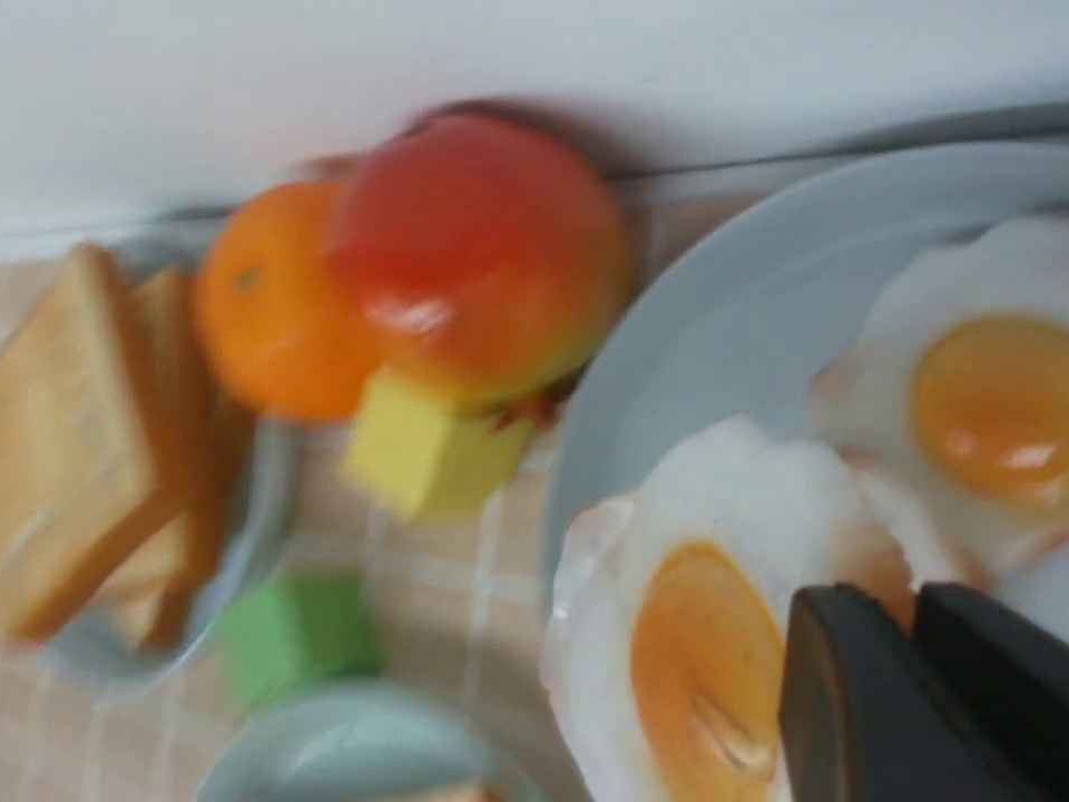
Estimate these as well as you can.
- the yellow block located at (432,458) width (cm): 3.3
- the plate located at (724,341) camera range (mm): 255
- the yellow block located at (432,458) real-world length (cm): 4.7
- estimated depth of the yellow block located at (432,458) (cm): 27.4
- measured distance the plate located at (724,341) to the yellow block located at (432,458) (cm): 8.3
